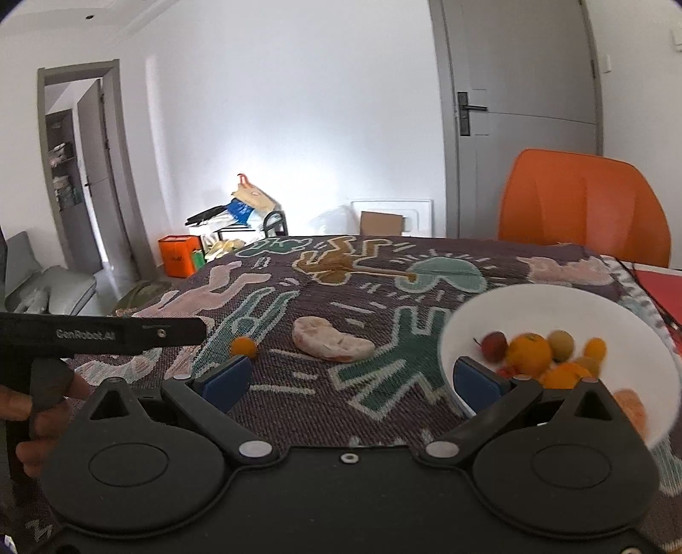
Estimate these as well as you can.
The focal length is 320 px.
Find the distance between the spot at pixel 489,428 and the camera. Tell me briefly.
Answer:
0.06 meters, roughly.
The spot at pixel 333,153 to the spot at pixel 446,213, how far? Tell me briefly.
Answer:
Roughly 0.72 meters in a straight line.
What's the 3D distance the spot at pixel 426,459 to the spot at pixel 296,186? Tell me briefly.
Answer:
I'd say 1.97 meters.
